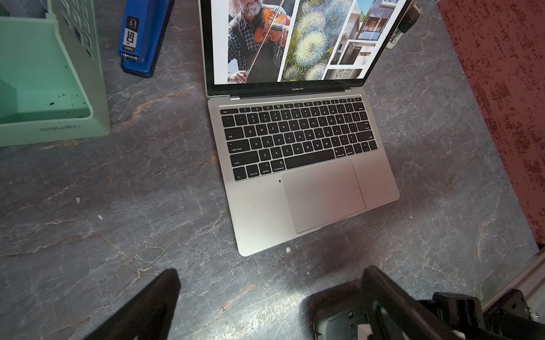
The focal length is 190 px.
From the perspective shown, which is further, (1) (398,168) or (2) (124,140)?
(1) (398,168)

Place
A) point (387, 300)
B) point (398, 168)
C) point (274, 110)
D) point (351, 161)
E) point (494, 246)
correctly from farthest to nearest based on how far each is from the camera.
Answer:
point (494, 246), point (398, 168), point (351, 161), point (274, 110), point (387, 300)

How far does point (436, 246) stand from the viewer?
0.368m

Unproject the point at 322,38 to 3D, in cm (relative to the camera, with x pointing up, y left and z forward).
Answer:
(17.5, -7.5, 27.5)

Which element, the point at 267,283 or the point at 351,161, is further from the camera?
the point at 351,161

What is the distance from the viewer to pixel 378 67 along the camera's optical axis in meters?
0.427

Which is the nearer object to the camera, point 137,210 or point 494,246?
point 137,210

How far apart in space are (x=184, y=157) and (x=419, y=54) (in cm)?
60.7

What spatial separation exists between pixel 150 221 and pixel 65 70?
178 mm

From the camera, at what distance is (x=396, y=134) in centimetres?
39.9

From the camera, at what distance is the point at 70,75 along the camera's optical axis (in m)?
0.214

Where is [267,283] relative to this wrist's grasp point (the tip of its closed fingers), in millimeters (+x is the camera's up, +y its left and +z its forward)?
(-95, 4, 162)

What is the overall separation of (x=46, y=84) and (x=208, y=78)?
7.03 inches

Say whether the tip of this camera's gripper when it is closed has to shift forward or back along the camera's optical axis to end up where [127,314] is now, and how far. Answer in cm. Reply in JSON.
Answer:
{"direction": "back", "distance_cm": 3.0}

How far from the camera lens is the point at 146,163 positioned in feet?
0.795

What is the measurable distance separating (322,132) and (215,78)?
0.612 feet

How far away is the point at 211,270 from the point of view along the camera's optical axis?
0.787 ft

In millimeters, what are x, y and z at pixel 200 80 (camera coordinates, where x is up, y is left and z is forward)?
(125, 105, 288)

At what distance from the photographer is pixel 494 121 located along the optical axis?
540mm

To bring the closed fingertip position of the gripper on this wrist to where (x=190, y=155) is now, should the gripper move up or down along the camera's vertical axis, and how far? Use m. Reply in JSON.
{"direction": "up", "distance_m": 0.067}

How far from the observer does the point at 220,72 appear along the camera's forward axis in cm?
25.7

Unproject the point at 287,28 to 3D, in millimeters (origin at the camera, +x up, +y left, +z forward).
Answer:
(169, -22, 246)

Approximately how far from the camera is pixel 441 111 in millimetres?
467

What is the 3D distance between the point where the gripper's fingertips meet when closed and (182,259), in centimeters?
18.3

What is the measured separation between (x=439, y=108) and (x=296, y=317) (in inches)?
21.45

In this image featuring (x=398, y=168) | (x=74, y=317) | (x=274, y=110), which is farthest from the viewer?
(x=398, y=168)

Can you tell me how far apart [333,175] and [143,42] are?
1.046 feet
